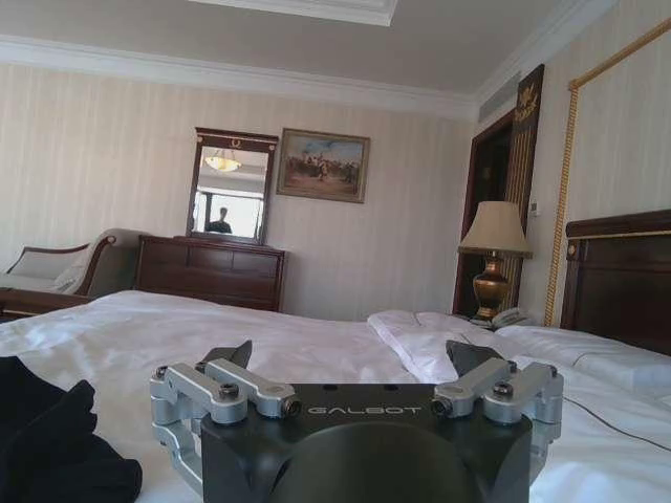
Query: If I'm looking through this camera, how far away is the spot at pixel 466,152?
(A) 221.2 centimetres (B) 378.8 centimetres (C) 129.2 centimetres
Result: (B) 378.8 centimetres
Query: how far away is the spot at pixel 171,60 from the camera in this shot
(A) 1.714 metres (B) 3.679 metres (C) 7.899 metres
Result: (B) 3.679 metres
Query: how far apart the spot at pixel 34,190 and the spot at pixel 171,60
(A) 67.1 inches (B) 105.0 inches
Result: (A) 67.1 inches
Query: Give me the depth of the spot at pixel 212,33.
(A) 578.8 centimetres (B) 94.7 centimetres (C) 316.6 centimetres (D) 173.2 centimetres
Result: (C) 316.6 centimetres
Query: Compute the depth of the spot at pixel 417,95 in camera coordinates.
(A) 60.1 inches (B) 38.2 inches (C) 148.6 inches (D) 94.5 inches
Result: (C) 148.6 inches
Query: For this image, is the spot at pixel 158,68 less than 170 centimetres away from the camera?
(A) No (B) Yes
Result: (A) No
